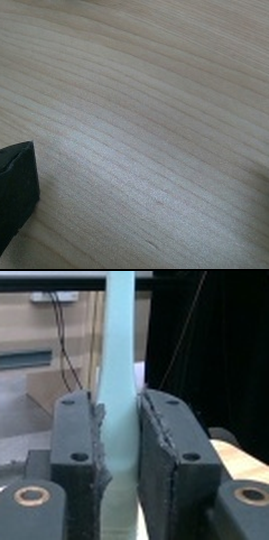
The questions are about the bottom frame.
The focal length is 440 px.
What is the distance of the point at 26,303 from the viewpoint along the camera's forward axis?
1.478 metres

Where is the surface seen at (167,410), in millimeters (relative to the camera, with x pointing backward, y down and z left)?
(-96, 1, -7)

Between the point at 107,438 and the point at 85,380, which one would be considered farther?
the point at 85,380

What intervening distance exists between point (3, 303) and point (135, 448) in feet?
4.745

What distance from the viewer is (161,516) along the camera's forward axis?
8.5 centimetres

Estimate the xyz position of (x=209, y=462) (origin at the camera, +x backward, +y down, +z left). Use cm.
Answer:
(-8.0, 1.0, -1.3)

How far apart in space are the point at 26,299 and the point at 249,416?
886 millimetres

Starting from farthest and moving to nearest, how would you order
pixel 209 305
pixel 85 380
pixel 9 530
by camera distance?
pixel 85 380 > pixel 209 305 > pixel 9 530

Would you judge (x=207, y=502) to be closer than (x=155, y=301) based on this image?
Yes

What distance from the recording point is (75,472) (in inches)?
3.06

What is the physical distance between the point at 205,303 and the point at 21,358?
26.31 inches

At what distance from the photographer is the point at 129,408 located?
9.7 cm

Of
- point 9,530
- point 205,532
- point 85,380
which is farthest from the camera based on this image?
point 85,380

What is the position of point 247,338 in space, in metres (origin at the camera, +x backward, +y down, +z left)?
(-1.562, -0.231, -0.382)

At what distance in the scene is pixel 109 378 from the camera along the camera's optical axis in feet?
0.313

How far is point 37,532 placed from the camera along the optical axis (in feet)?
0.202

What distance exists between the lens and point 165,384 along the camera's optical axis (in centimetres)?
163.9

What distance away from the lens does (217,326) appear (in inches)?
61.04

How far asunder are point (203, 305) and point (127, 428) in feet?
4.723

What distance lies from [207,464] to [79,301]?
158.0cm

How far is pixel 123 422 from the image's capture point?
97 mm

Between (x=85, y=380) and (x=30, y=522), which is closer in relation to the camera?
(x=30, y=522)
